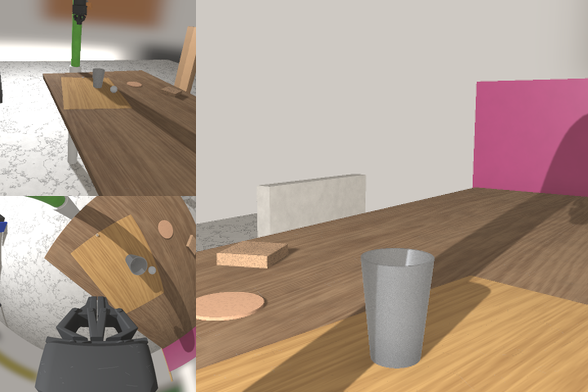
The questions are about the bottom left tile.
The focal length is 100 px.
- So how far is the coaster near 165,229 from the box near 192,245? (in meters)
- 0.21 m.
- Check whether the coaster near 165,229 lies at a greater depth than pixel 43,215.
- No.
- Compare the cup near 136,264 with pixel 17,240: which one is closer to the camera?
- The cup near 136,264.
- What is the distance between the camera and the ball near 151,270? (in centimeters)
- 39 cm.
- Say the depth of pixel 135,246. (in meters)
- 0.37 m.
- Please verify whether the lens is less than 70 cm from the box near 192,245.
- Yes.
